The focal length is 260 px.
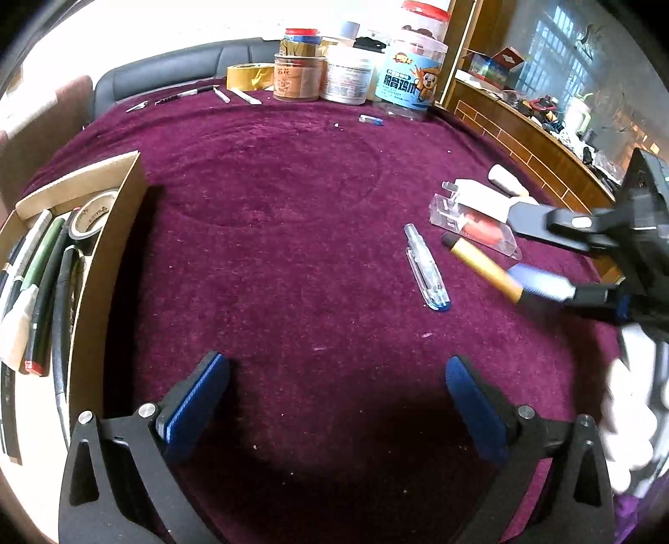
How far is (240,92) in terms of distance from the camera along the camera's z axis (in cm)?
34.0

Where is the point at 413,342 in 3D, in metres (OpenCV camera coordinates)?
(0.043, 0.033, 0.135)

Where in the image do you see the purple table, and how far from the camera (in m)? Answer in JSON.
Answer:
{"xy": [292, 251], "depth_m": 0.158}

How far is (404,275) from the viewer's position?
0.162 m

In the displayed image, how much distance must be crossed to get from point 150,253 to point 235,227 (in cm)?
6.3

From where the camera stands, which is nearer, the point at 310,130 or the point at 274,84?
the point at 310,130

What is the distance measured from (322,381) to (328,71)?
1.455ft

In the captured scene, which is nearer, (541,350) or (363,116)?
(541,350)

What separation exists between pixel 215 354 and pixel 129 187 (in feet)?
0.465

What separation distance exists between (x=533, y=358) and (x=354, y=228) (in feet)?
0.545

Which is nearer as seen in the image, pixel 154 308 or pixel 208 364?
pixel 208 364

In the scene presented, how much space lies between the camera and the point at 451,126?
365mm

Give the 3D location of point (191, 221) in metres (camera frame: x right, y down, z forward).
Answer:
(-0.103, -0.043, 0.159)

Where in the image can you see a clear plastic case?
[472, 221]

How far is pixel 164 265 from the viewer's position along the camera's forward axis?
0.135 meters

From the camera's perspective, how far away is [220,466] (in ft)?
0.270

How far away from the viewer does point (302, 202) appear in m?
0.188

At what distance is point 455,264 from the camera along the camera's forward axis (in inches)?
6.99

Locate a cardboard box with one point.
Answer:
[113, 234]

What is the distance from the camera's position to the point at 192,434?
0.223 ft

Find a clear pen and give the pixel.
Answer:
[426, 272]
